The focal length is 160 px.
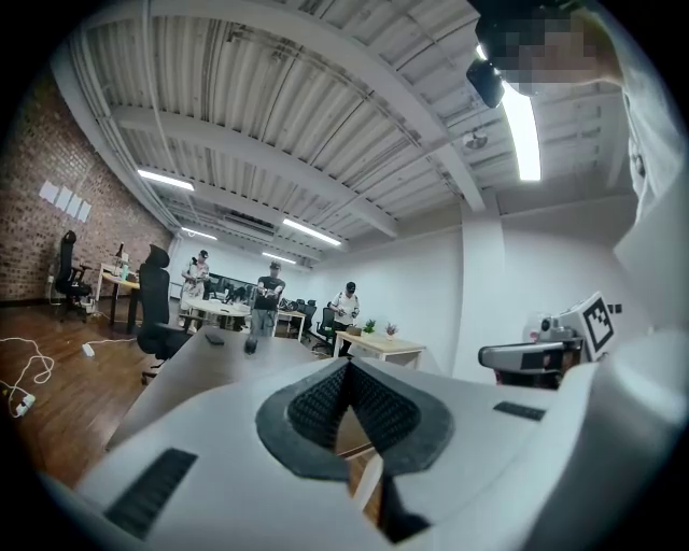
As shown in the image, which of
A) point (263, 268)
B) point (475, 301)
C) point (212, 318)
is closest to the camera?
point (475, 301)

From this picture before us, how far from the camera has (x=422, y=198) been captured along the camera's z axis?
2369 mm

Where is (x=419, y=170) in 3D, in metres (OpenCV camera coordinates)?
(0.979, -1.428, 1.858)

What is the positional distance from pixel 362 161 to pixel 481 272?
209.7 cm

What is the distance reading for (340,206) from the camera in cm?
250.0

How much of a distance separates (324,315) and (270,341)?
2.797 meters

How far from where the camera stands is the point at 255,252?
527.8cm

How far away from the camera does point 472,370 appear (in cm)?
146.2

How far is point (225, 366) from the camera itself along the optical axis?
57.3 cm

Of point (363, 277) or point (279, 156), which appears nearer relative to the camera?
point (279, 156)

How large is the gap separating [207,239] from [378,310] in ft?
19.578

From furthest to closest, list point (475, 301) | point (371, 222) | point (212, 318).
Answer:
point (212, 318) → point (371, 222) → point (475, 301)

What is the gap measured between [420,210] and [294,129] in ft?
7.734

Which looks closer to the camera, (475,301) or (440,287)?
(475,301)

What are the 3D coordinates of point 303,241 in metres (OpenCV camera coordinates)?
(-1.413, -1.133, 5.123)

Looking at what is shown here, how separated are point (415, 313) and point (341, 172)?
8.205ft

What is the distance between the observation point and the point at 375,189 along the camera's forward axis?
242.1 cm

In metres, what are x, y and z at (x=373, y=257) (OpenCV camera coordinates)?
(0.601, -0.424, 3.646)

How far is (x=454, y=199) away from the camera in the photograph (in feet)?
7.144

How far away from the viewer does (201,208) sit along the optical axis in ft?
10.989

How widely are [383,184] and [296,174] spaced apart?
1.289 m

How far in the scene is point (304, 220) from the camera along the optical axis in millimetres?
3760

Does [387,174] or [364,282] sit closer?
[387,174]
